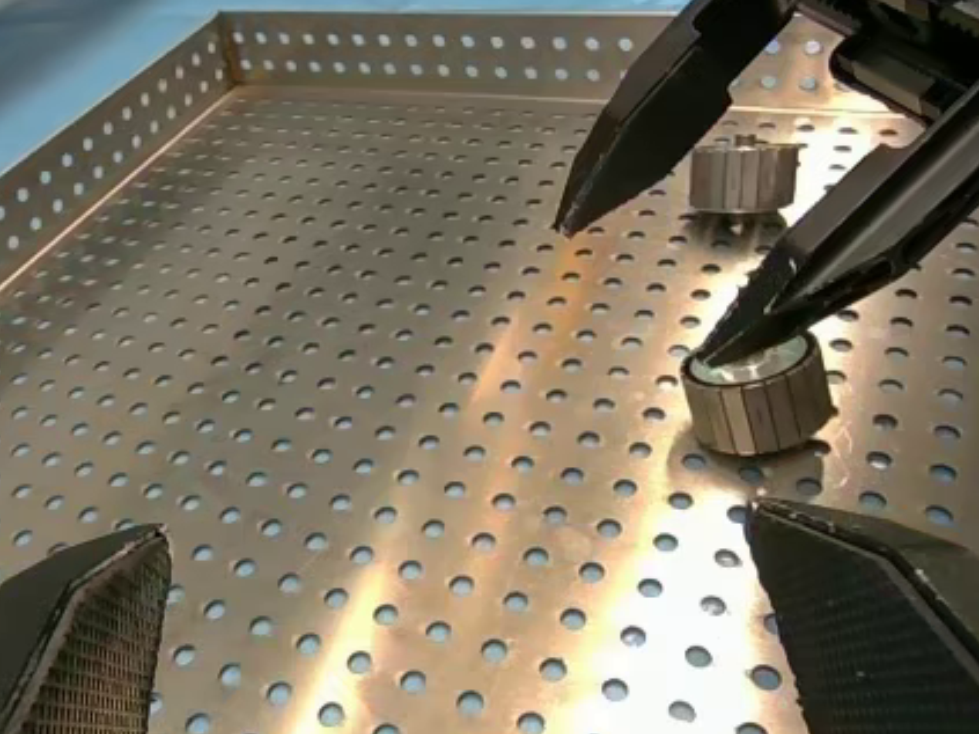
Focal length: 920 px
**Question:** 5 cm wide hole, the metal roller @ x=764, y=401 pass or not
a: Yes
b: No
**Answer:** a

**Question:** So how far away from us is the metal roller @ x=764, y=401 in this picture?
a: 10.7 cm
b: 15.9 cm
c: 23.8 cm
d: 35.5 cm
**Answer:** c

